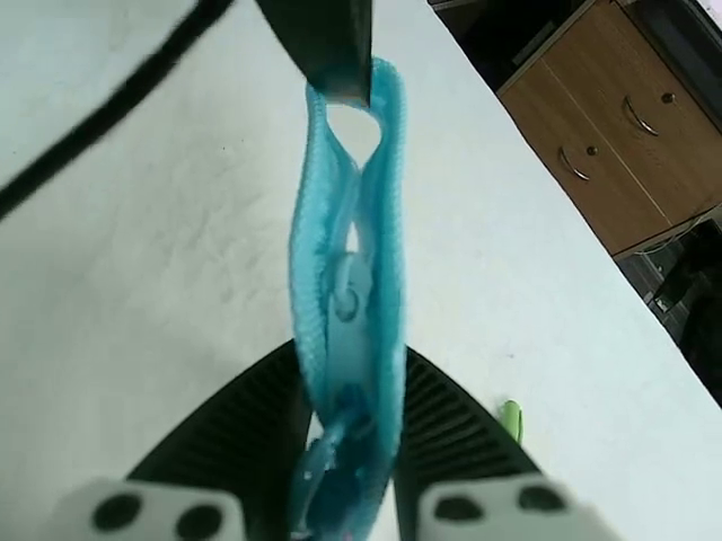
the wood-veneer cabinet at (610, 125) z-depth - 129.6 centimetres
point (227, 473) distance to camera - 8.6 centimetres
estimated depth of point (35, 406) - 24.4 centimetres
distant one of point (93, 262), point (510, 355) - point (510, 355)
3D dist point (255, 335) to the wood-veneer cabinet at (610, 125) - 127.9 centimetres
